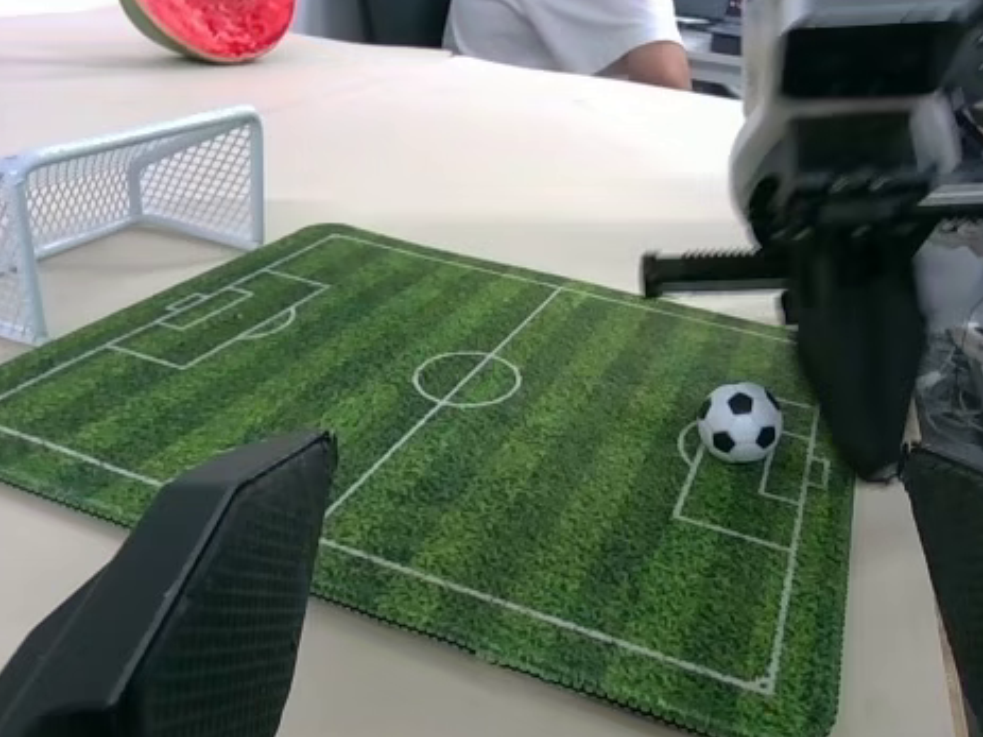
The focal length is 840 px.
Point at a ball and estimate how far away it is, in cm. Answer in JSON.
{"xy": [742, 415], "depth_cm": 23.8}
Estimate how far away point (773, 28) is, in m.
0.194
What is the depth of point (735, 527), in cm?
21.7
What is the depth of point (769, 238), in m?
0.229
